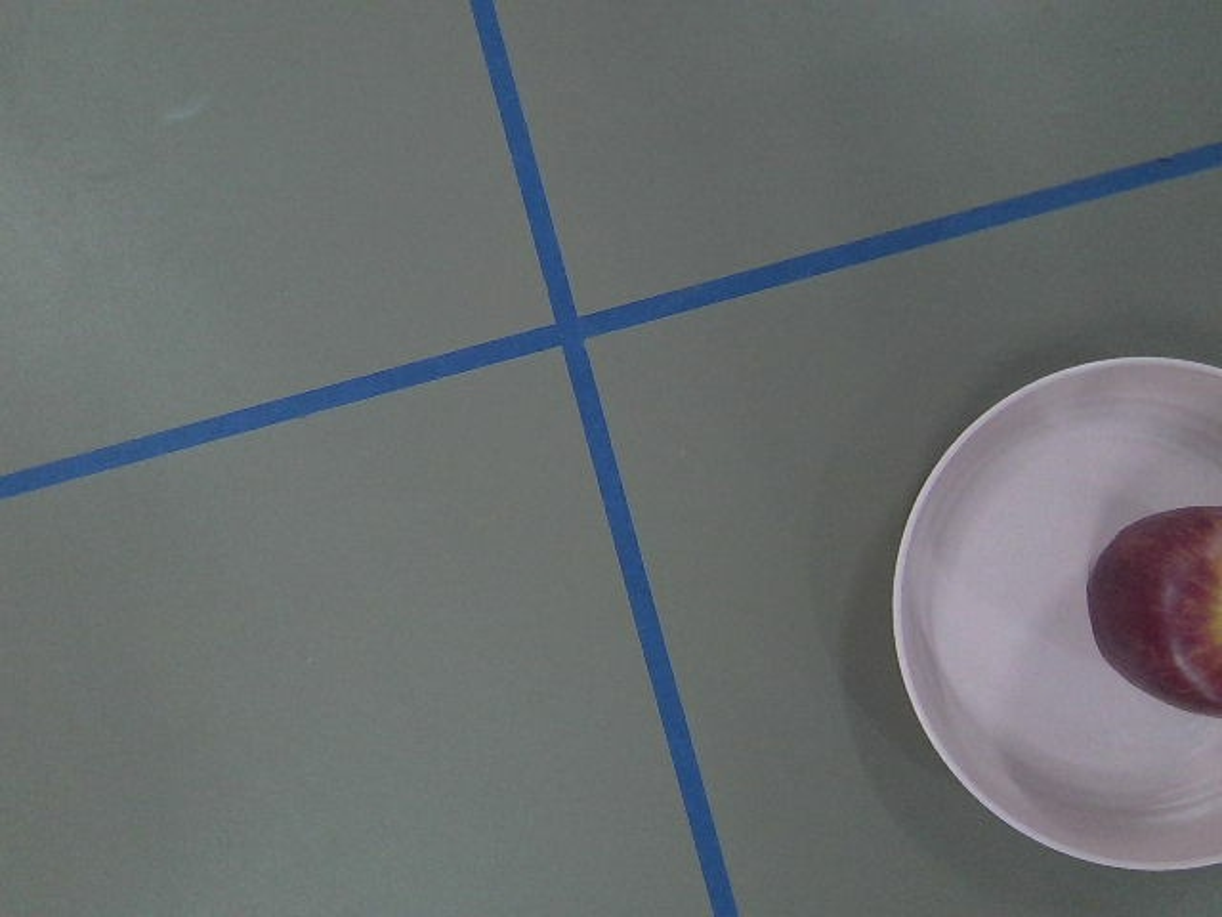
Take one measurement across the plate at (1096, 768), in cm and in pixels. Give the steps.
Physical size ≈ 18.7 cm
Opposite edges: (1057, 373), (1057, 849)
Size in the image = 849 - 373 = 476 px
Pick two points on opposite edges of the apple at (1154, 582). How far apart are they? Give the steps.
Physical size ≈ 6.6 cm
Opposite edges: (1154, 514), (1154, 694)
Size in the image = 694 - 514 = 180 px
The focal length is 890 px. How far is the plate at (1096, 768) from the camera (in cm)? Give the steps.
Distance = focal length × physical size / size in the image = 890 × 18.7 / 476 = 35.0 cm
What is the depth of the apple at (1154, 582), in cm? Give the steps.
Distance = focal length × physical size / size in the image = 890 × 6.6 / 180 = 32.6 cm
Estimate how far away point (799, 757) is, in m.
0.376
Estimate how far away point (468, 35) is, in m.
0.397
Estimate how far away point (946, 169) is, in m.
0.386
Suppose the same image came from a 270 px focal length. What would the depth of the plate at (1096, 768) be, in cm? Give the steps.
Distance = focal length × physical size / size in the image = 270 × 18.7 / 476 = 10.6 cm
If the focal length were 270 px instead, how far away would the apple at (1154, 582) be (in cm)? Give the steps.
Distance = focal length × physical size / size in the image = 270 × 6.6 / 180 = 9.9 cm
